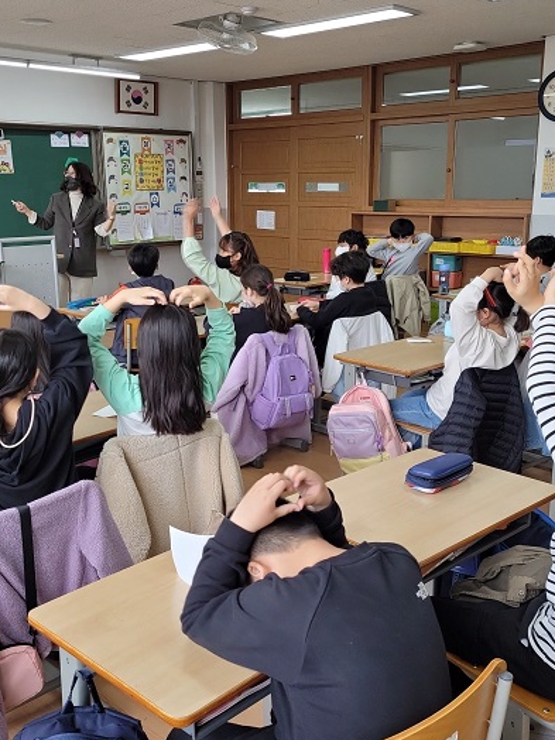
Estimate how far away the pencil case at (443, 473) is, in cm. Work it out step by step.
Opposite edges: (408, 485), (472, 459)
Physical span ~ 19.8 cm
Span in pixels = sqrt((472 - 408)**2 + (485 - 459)**2) = 69 px
Focal length ~ 780 px
Depth = focal length * physical span / span in pixels = 780 * 19.8 / 69 = 223.8 cm
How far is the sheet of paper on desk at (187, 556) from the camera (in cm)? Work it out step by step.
Opposite edges: (190, 532), (190, 586)
Physical span ~ 11.4 cm
Span in pixels = 586 - 532 = 54 px
Depth = focal length * physical span / span in pixels = 780 * 11.4 / 54 = 164.7 cm
